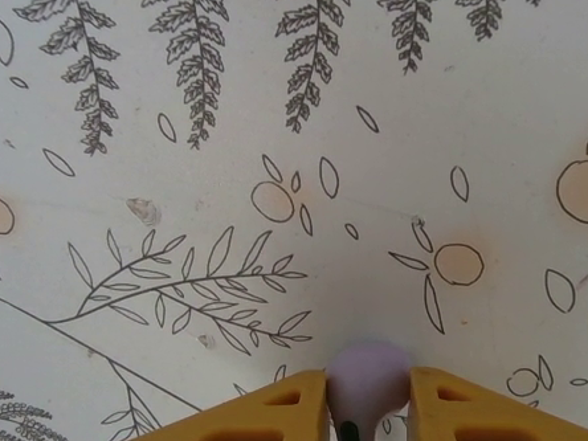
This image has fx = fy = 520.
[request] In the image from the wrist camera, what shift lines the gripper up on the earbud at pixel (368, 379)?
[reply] right: 0.000 meters, then up: 0.001 meters
